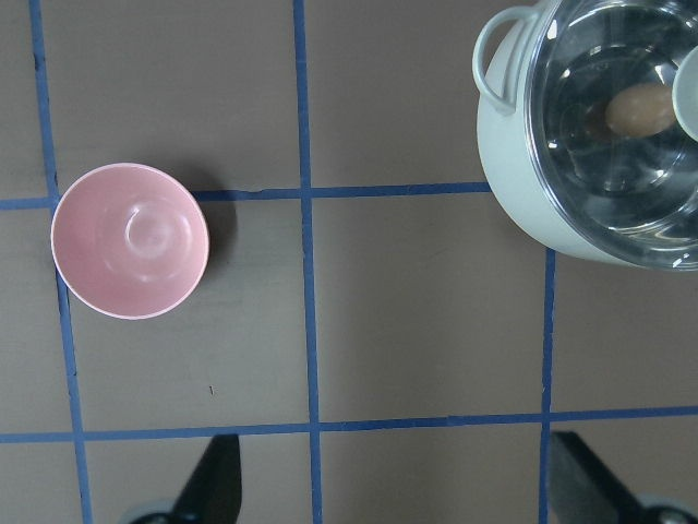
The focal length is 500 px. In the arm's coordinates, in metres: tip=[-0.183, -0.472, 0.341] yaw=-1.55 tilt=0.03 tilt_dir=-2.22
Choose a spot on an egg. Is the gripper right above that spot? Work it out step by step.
Egg: pixel (640, 111)
Spot straight below the gripper: (358, 280)
Gap right in the picture ≈ 0.227 m
Gap up in the picture ≈ 0.147 m
Picture right, in the arm's axes = (cos(yaw), sin(yaw)) = (cos(-1.55), sin(-1.55)) = (0.021, -1.000)
Picture up, in the arm's axes = (-sin(yaw), cos(yaw)) = (1.000, 0.021)
Move = gap right × picture right + gap up × picture up = 0.227 × (0.021, -1.000) + 0.147 × (1.000, 0.021) = (0.152, -0.224) m
New position = tip + move = (-0.183, -0.472) + (0.152, -0.224) = (-0.031, -0.696) m
Length of the move = √(0.152² + (-0.224)²) = 0.271 m
Lined up (within 0.02 m)? 0.271 ≥ 0.02, so no
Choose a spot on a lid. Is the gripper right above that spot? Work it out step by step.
Lid: pixel (614, 152)
Spot straight below the gripper: (358, 280)
Gap right in the picture ≈ 0.227 m
Gap up in the picture ≈ 0.119 m
Picture right, in the arm's axes = (cos(yaw), sin(yaw)) = (cos(-1.55), sin(-1.55)) = (0.021, -1.000)
Picture up, in the arm's axes = (-sin(yaw), cos(yaw)) = (1.000, 0.021)
Move = gap right × picture right + gap up × picture up = 0.227 × (0.021, -1.000) + 0.119 × (1.000, 0.021) = (0.124, -0.225) m
New position = tip + move = (-0.183, -0.472) + (0.124, -0.225) = (-0.059, -0.697) m
Length of the move = √(0.124² + (-0.225)²) = 0.257 m
Lined up (within 0.02 m)? 0.257 ≥ 0.02, so no
